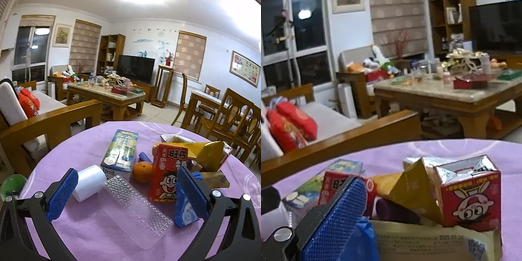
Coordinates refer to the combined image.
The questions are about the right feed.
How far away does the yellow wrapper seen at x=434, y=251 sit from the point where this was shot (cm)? 20
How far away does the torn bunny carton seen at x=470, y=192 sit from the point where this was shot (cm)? 18
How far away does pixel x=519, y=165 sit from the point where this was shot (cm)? 35
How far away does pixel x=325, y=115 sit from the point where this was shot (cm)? 232
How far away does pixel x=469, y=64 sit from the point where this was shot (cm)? 220
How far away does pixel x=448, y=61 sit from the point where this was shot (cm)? 246
